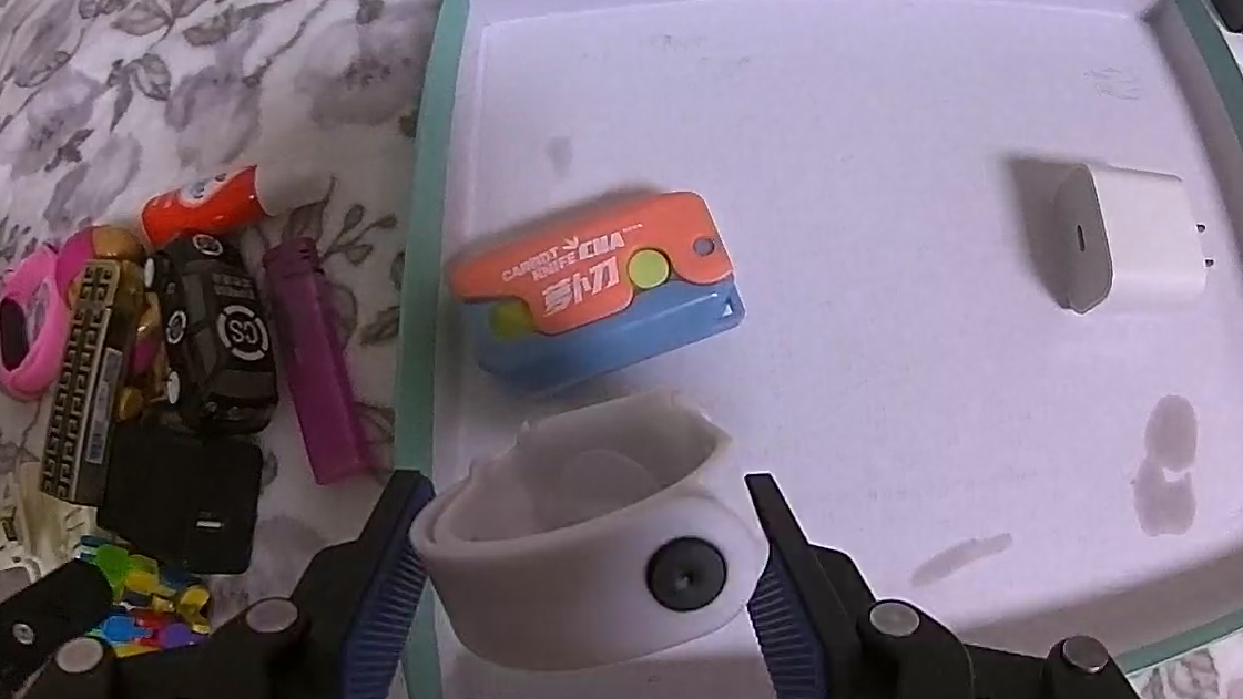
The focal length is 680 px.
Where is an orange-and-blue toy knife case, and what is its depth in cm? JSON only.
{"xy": [597, 290], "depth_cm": 17.2}
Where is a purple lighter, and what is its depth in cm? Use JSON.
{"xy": [319, 369], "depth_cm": 19.8}
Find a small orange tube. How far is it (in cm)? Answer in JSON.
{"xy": [202, 198], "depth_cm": 21.2}
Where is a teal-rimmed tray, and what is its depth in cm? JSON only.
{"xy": [429, 235], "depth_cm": 18.7}
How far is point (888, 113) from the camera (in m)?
0.197
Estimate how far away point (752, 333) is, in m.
0.184
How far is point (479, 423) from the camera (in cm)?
18.9
